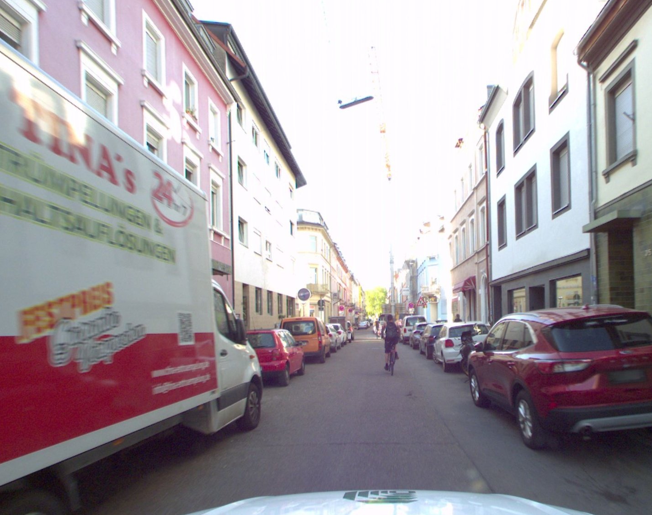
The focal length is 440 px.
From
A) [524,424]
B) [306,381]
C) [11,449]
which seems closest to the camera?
[11,449]

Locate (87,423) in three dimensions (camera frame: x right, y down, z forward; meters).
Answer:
(-1.52, 1.07, 2.92)

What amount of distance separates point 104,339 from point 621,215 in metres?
9.84

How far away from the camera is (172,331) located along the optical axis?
424 centimetres

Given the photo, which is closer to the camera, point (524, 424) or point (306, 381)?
point (524, 424)

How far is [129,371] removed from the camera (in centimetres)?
343

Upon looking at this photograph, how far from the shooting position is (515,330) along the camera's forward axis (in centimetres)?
564

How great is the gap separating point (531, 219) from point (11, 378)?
16689mm

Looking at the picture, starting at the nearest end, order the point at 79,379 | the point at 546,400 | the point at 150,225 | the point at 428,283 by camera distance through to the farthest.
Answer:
1. the point at 79,379
2. the point at 150,225
3. the point at 546,400
4. the point at 428,283

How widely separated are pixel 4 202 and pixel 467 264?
2684cm

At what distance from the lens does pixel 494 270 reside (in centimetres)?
2072

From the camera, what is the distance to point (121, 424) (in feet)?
10.7

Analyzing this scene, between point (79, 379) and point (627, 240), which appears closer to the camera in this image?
point (79, 379)

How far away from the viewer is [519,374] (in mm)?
4989

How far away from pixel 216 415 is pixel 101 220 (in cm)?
286

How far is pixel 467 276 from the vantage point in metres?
27.2

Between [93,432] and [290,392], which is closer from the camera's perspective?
[93,432]

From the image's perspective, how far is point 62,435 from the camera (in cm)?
270

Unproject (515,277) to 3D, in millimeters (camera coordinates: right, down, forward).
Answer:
(7645, 781, 17039)

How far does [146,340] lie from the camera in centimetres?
376

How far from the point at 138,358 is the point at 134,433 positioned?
57 centimetres

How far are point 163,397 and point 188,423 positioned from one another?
1.74 meters

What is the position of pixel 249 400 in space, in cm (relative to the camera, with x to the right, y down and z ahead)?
(-109, 208, 638)
